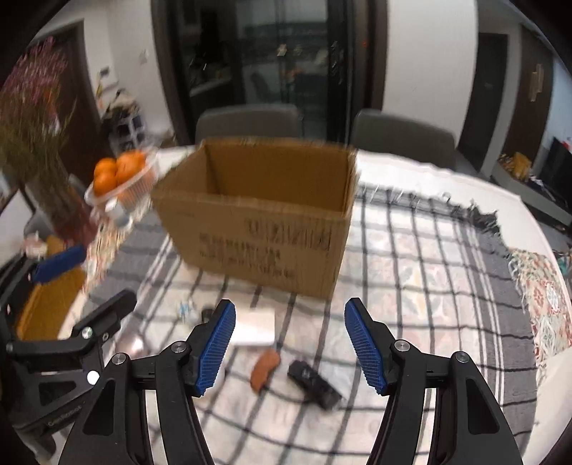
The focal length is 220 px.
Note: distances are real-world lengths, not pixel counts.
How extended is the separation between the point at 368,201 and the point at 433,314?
257mm

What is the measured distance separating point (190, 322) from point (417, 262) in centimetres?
35.8

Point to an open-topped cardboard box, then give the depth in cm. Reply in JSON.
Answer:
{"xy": [257, 215], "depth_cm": 19.5}

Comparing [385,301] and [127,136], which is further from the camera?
[127,136]

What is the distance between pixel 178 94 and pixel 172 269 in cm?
170.9

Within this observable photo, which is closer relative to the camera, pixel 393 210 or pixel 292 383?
pixel 292 383

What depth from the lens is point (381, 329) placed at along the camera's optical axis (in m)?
0.088

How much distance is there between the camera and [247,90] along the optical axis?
1264 millimetres

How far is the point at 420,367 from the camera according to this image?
61 mm

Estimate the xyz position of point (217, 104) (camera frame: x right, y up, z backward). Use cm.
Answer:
(-74.8, 146.5, -185.8)

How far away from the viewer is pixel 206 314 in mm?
276

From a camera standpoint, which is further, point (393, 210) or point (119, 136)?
point (119, 136)

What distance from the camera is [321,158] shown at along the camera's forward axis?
11.27 inches

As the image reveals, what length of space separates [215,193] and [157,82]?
1666 millimetres

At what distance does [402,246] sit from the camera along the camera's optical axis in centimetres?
34.6

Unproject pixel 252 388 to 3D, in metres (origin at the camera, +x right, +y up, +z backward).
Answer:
(-0.042, -0.161, -0.211)

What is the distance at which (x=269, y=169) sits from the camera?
322 millimetres

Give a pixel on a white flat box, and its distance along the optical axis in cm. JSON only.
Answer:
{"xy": [254, 327], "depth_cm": 24.9}

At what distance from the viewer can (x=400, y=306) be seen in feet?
0.907
